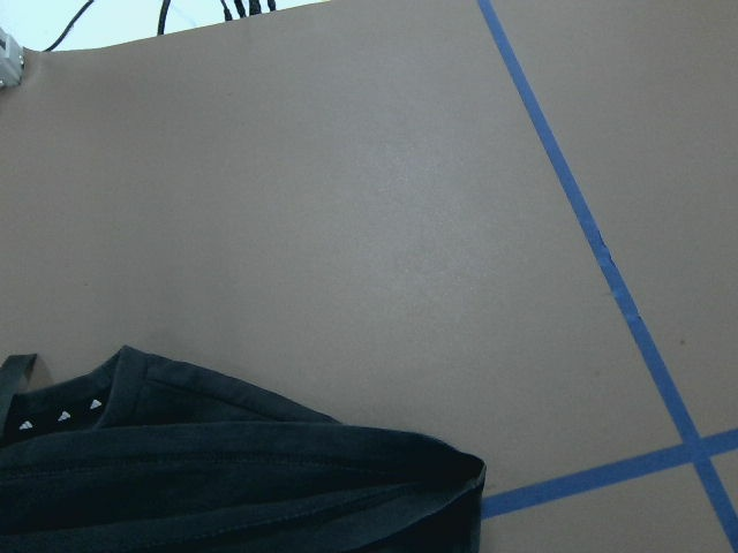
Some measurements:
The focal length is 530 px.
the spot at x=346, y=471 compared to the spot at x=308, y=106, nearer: The spot at x=346, y=471.
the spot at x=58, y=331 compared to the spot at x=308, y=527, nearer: The spot at x=308, y=527.
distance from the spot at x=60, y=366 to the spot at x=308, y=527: 178 mm.
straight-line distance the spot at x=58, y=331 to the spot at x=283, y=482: 172 mm.
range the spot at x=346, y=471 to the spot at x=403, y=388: 55 mm.
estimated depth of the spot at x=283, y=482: 281 mm.
